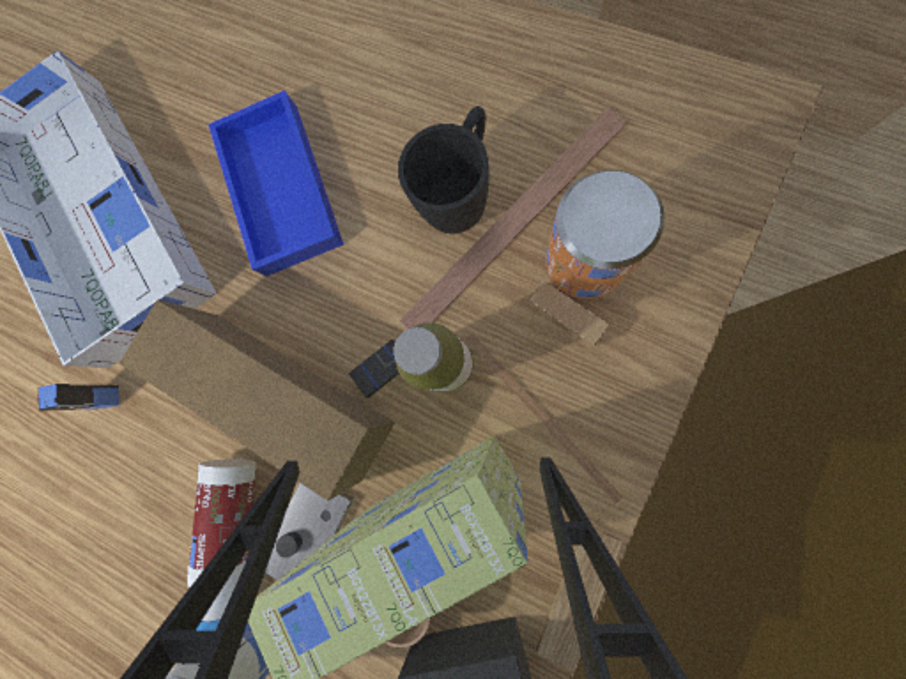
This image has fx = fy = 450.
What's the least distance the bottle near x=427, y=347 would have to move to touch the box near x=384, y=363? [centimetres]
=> 0.9 centimeters
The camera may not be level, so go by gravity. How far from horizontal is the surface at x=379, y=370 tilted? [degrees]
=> 1°
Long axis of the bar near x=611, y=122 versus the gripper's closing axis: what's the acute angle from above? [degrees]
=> 45°
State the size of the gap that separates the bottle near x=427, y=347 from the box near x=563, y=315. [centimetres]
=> 6.9 centimeters
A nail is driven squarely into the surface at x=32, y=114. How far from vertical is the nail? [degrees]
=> 89°
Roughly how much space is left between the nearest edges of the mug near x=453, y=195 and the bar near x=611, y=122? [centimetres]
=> 1.3 centimeters
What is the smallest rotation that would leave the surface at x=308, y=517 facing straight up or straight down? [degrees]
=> 0°
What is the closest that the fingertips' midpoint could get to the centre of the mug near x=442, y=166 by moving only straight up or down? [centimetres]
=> 21.1 centimeters
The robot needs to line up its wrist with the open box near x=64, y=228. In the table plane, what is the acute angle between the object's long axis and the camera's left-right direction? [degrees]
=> 57°
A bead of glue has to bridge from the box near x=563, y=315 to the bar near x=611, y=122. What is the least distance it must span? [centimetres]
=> 5.1 centimeters
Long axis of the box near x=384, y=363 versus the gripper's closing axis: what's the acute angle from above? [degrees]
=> 37°
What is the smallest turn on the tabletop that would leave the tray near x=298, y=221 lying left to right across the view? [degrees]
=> 70°
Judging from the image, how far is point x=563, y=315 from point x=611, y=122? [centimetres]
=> 19.8 centimeters
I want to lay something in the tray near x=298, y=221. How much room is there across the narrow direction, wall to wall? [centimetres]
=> 7.6 centimeters
